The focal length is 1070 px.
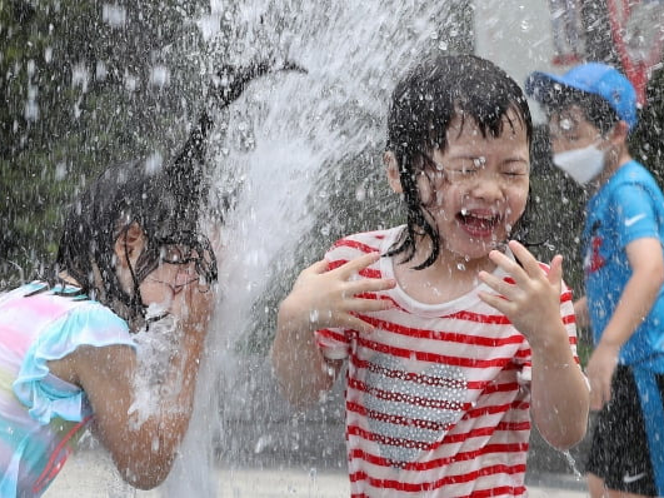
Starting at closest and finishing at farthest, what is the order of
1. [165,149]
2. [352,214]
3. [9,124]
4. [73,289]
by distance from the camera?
[73,289]
[352,214]
[165,149]
[9,124]

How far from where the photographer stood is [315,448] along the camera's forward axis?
622cm

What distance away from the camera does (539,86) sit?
3893 millimetres

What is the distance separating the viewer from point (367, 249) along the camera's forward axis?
2125 millimetres

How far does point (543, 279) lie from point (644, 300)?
154 centimetres

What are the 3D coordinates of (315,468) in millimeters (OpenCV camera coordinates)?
(-87, 1180, 5770)

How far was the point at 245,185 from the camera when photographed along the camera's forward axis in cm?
267

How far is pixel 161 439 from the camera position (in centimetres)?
202

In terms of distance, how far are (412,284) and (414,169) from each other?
0.74ft

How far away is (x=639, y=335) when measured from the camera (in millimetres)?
3316

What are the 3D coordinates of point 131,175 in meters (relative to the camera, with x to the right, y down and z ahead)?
(-0.43, -0.16, 2.29)

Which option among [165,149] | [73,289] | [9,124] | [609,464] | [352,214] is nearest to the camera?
[73,289]

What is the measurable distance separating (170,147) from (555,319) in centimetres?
590

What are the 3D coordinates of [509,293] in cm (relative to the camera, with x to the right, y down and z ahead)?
(30, 7, 180)

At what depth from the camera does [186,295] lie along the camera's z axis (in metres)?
2.19

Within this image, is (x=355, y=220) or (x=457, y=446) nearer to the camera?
(x=457, y=446)

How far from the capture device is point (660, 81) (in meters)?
9.11

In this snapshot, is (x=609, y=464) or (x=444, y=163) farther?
(x=609, y=464)

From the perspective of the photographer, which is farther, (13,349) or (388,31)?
(388,31)

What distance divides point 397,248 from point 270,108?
96cm

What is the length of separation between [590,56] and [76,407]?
17.6ft

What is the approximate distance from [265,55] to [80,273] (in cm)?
118

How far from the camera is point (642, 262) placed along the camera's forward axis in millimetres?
3279
